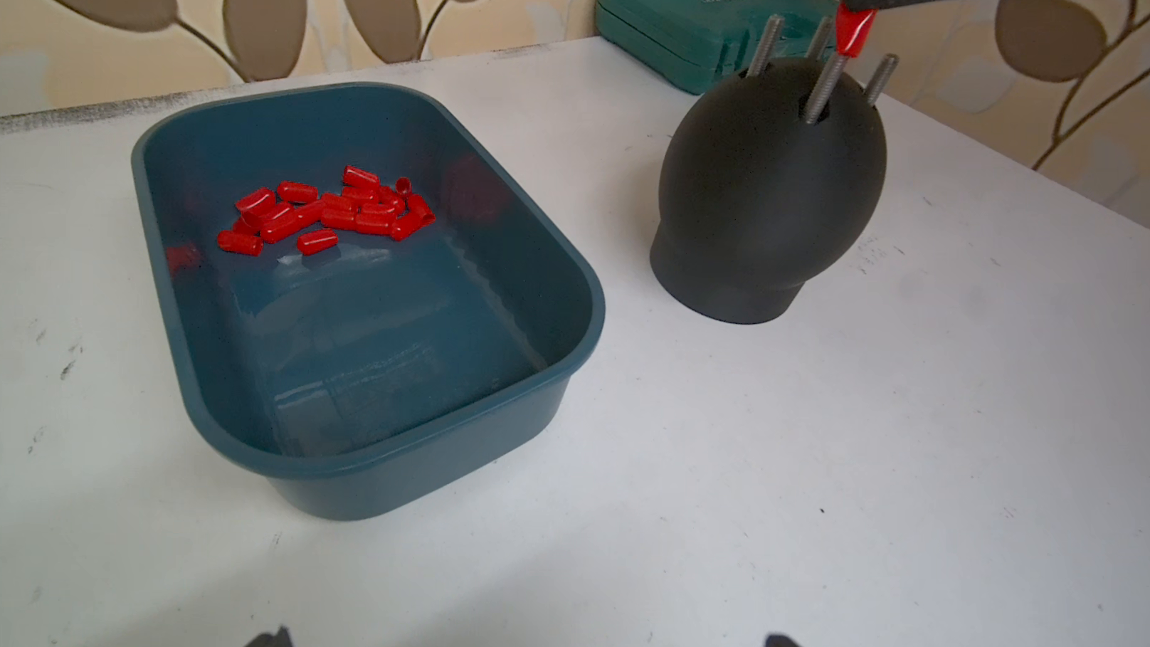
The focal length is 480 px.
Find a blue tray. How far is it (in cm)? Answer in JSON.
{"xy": [371, 362], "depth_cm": 25.4}
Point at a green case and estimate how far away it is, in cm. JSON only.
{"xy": [684, 18], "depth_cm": 47.6}
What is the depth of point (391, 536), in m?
0.203
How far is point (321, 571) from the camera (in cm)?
19.3
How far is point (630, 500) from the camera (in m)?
0.224
